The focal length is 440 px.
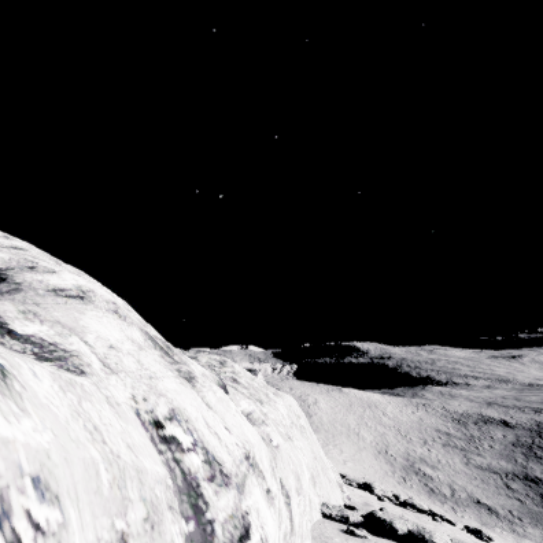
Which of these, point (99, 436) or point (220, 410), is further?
point (220, 410)

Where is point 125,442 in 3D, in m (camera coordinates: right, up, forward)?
(-0.96, -1.14, 3.06)

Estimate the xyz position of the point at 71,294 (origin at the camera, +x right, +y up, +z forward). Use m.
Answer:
(-2.12, -0.24, 4.94)

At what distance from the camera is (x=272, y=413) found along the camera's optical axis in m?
9.36

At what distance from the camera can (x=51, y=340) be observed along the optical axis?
3.81 metres

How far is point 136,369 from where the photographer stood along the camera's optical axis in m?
4.26

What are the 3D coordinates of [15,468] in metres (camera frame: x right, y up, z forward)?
(-1.06, -0.83, 1.97)

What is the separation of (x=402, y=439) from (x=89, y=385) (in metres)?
80.9

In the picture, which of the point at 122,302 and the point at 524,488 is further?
the point at 524,488

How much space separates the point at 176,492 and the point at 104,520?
99cm

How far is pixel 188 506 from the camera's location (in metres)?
3.46

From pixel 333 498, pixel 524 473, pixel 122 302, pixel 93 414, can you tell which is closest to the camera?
pixel 93 414

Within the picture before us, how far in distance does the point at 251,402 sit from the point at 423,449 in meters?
74.7

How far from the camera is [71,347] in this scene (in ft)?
12.6

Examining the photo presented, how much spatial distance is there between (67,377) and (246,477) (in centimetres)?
200

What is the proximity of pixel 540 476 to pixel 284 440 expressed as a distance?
74367 millimetres

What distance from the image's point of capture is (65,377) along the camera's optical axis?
9.98ft

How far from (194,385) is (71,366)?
1.60 m

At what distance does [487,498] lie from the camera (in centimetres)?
5719

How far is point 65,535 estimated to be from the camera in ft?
6.72

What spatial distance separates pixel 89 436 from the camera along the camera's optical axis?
108 inches

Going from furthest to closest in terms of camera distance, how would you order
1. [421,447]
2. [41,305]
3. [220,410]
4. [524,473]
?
[421,447] > [524,473] > [220,410] > [41,305]

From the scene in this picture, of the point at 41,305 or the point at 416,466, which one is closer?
the point at 41,305
